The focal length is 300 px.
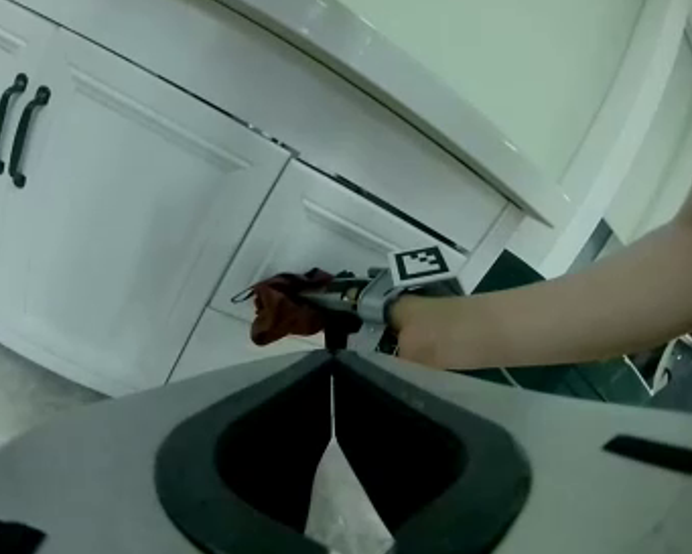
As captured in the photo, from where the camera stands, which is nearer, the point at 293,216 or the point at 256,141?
the point at 256,141

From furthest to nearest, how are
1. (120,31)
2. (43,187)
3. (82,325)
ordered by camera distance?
1. (82,325)
2. (43,187)
3. (120,31)

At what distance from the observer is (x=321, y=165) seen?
311mm

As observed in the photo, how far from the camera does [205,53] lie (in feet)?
0.724

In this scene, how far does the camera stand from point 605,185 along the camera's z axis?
3.663 ft

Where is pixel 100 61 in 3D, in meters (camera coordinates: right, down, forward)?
(-0.241, -0.197, 0.195)

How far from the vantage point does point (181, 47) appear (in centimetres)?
21.1

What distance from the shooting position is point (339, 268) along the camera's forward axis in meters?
0.387

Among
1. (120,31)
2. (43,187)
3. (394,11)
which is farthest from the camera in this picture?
(394,11)

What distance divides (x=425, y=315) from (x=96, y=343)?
43.4 centimetres

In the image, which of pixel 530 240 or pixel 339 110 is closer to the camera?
pixel 339 110

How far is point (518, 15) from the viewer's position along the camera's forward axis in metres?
0.774

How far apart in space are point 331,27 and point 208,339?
0.401 metres

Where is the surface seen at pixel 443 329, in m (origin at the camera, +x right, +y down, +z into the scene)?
(0.089, 0.050, 0.284)

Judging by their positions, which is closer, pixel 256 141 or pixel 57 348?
pixel 256 141

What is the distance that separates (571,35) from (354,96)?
132.9 cm

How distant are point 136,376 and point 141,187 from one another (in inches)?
11.79

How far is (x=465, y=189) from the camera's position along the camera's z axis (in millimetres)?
370

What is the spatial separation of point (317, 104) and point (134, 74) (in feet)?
0.620

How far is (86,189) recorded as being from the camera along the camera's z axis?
258 millimetres

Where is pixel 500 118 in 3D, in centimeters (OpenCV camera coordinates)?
(58.7, -56.1, 97.3)

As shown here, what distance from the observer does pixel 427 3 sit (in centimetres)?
70.9

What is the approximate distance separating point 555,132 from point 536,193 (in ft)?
3.460
